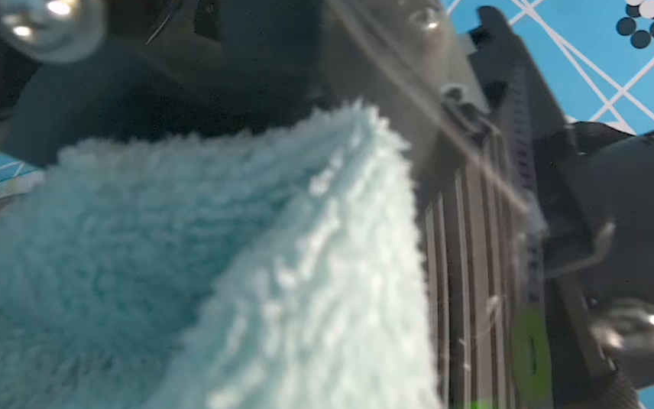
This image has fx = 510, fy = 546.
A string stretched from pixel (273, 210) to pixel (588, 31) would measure 22.0 inches.
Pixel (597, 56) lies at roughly 20.7 inches from the camera.
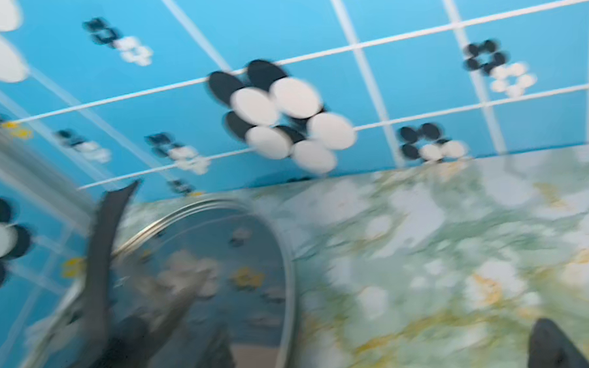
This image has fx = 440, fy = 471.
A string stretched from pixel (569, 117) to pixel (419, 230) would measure 7.1 inches.
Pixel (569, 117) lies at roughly 15.0 inches from the camera.
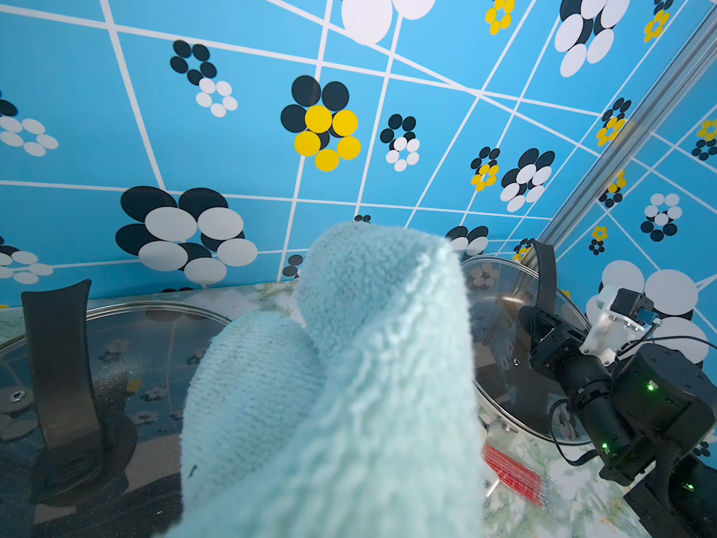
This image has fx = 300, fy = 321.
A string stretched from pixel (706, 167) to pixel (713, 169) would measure 0.4 inches.
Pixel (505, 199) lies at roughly 22.5 inches from the camera.
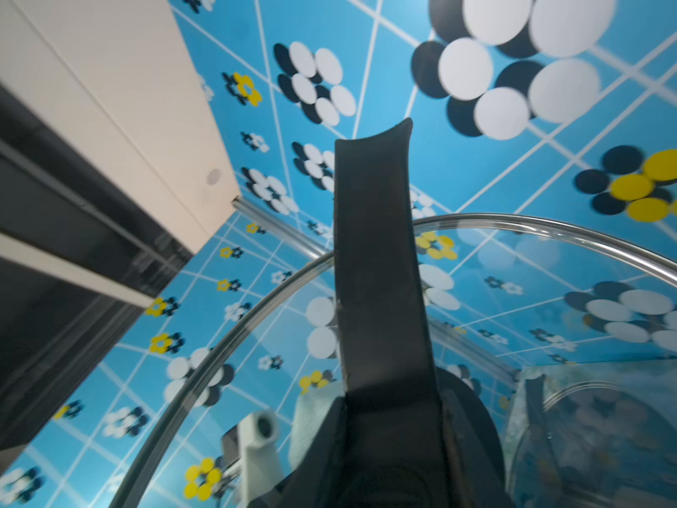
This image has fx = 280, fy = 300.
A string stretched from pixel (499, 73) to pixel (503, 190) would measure 5.6 inches.
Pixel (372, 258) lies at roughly 4.1 inches from the camera.
